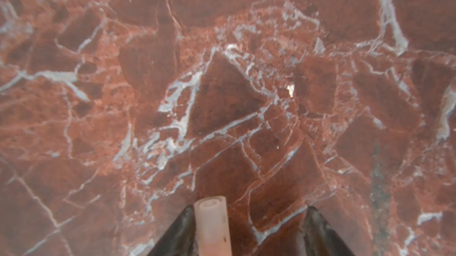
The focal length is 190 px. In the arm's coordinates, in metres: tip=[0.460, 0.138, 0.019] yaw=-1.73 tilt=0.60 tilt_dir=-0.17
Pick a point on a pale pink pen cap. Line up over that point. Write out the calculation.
Pale pink pen cap: pixel (209, 207)
Where the gripper would land: (245, 209)
Offset right in the image ≈ -0.018 m
Offset up in the image ≈ 0.002 m
Image right, in the arm's axes = (cos(yaw), sin(yaw)) = (cos(-1.73), sin(-1.73)) = (-0.159, -0.987)
Image up, in the arm's axes = (-sin(yaw), cos(yaw)) = (0.987, -0.159)
Move = offset right × image right + offset up × image up = -0.018 × (-0.159, -0.987) + 0.002 × (0.987, -0.159) = (0.005, 0.017) m
Goal = tip + move = (0.460, 0.138) + (0.005, 0.017) = (0.465, 0.155) m
Length of the move = √(0.005² + 0.017²) = 0.018 m
Lined up before moving (within 0.02 m)? 0.018 < 0.02, so yes
